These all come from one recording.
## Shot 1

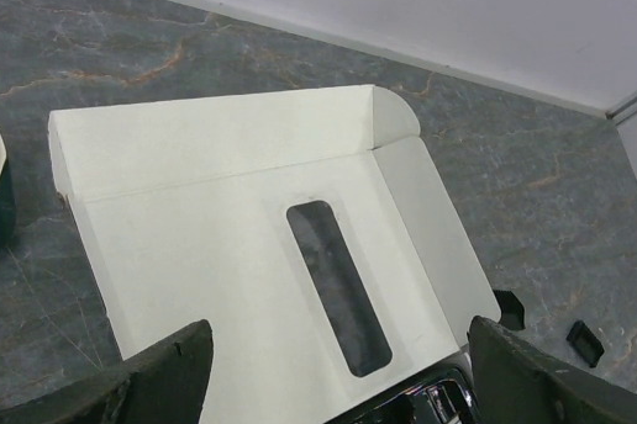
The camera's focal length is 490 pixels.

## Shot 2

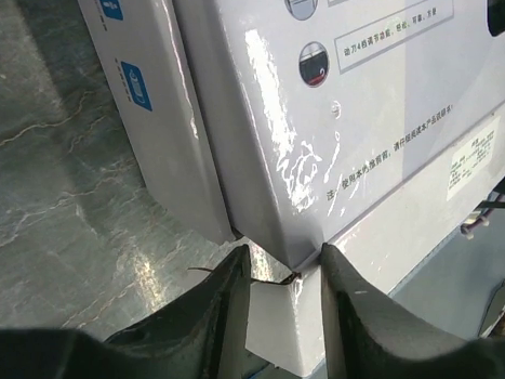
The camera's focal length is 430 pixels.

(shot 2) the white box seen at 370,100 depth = 14.9 centimeters
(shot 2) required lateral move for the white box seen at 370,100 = Right
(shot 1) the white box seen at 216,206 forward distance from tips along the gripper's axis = 19.4 centimeters
